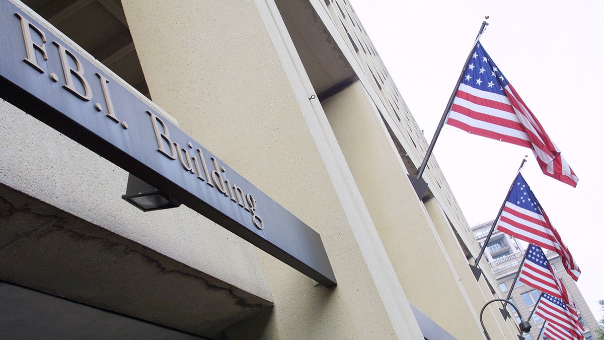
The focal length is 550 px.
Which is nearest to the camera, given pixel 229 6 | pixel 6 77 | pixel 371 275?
pixel 6 77

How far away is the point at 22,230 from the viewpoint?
9.02ft

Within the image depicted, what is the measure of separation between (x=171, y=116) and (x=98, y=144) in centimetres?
305

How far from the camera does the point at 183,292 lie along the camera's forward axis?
3.91 m

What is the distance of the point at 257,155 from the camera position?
5246 millimetres

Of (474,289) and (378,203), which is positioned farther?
(474,289)

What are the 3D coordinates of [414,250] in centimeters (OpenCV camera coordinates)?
(222, 157, 1085)

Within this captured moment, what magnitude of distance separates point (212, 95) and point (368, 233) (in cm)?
207

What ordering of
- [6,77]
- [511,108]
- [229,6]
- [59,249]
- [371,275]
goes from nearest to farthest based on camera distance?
[6,77] → [59,249] → [371,275] → [229,6] → [511,108]

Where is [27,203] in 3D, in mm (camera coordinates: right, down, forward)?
(-1337, 164, 2686)

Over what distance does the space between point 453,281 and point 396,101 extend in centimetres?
1704

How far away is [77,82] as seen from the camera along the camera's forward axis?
2441mm

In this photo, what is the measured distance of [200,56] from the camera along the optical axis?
5.75 meters

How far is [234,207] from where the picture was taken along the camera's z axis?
3.47 m

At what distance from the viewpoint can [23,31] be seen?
2.23 metres

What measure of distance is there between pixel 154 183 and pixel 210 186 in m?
0.54

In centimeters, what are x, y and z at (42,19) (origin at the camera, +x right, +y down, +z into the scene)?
(-174, -101, 370)

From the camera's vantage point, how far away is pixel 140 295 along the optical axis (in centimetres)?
368

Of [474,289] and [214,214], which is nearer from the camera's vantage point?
[214,214]

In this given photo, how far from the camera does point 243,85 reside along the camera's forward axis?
18.0 feet

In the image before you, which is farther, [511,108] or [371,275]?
[511,108]

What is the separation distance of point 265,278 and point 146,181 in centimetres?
228

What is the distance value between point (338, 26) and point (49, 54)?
42.2 ft
